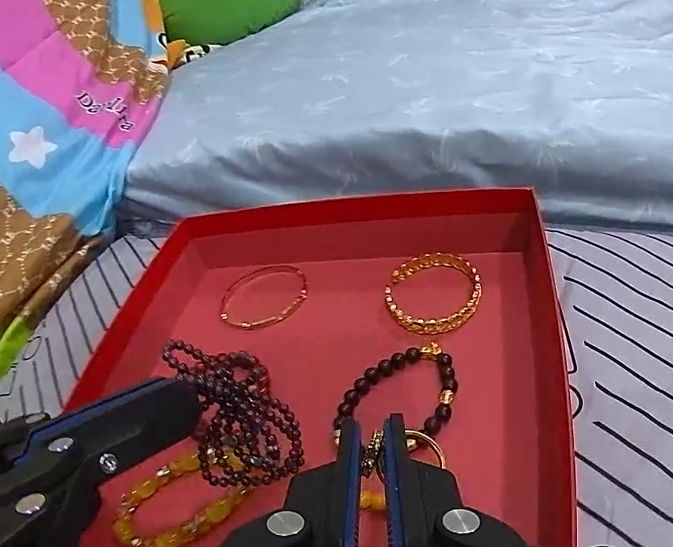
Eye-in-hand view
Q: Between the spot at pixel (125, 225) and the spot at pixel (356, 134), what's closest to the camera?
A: the spot at pixel (356, 134)
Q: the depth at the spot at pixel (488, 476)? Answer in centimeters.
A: about 18.0 cm
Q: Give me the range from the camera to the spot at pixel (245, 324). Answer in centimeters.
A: about 28.9 cm
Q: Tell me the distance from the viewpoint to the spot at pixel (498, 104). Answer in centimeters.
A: about 37.7 cm
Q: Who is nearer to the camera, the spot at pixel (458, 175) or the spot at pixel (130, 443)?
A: the spot at pixel (130, 443)
